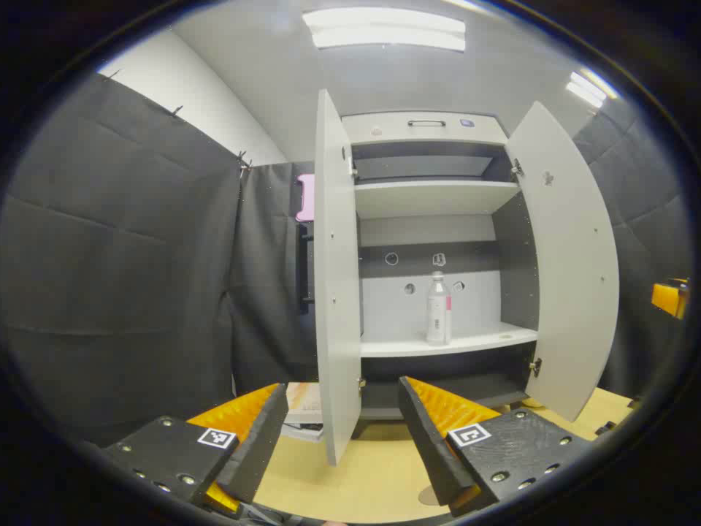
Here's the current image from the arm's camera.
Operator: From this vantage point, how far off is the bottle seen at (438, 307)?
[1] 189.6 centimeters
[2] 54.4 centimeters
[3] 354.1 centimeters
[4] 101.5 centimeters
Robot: [2]
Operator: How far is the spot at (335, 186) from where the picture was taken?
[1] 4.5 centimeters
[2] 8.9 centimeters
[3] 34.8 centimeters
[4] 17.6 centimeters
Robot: [3]
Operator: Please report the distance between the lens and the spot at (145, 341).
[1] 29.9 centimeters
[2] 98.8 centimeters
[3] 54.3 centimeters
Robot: [3]
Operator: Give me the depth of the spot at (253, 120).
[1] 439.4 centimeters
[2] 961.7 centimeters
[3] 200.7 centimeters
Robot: [3]
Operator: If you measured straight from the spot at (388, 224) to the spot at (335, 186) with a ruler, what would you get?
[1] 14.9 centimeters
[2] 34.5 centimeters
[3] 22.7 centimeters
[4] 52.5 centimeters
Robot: [4]
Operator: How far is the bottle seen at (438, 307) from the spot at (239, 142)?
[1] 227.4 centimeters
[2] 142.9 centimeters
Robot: [1]
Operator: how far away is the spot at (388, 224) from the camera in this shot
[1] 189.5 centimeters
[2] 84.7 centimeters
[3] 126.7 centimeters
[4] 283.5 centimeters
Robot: [2]
